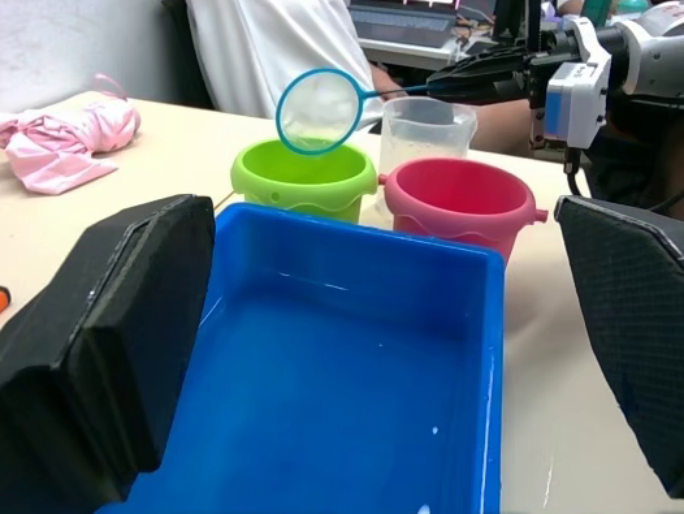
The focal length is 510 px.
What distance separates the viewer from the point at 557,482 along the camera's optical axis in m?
0.27

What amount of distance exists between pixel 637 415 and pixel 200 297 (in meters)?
0.07

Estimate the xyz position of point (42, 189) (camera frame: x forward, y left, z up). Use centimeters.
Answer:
(52.8, 31.0, 7.0)

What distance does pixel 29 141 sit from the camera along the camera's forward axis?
535 mm

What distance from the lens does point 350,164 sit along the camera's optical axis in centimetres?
42.3

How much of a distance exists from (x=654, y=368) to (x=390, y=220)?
15.43 inches

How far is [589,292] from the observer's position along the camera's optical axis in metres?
0.09

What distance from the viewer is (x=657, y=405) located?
6.9cm

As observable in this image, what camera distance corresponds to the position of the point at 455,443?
0.27 m

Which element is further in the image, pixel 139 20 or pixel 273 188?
pixel 139 20

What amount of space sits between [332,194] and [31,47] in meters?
0.61

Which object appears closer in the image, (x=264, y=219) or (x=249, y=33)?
(x=264, y=219)

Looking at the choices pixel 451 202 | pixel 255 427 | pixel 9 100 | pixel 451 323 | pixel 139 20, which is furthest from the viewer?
pixel 139 20

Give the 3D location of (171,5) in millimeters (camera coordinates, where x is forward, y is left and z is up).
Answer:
(940, 321, 470)

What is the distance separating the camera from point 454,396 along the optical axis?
0.31m

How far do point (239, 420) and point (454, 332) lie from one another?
0.501 ft

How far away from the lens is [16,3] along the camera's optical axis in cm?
68.9
